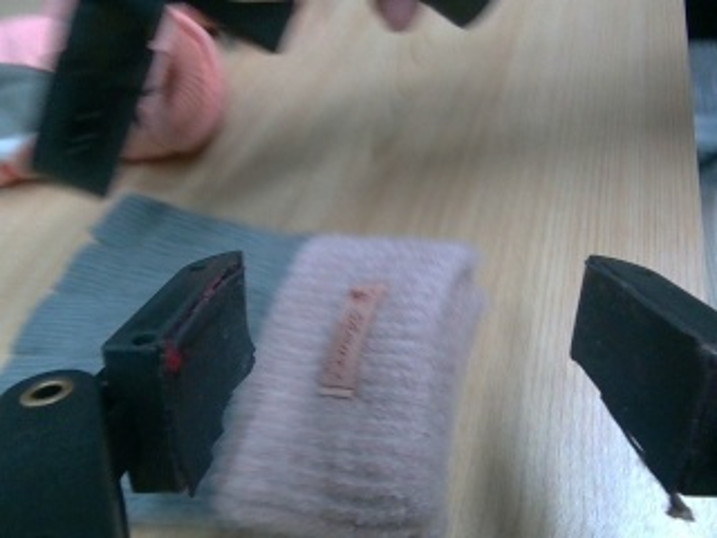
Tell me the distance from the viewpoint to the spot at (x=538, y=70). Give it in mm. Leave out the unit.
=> 237
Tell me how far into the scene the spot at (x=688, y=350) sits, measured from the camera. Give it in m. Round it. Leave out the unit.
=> 0.07
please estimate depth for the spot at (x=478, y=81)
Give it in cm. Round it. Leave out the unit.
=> 24
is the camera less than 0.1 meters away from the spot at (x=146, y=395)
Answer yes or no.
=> yes
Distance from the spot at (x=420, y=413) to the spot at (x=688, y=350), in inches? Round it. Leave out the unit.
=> 3
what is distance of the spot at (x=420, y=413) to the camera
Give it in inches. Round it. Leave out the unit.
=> 6
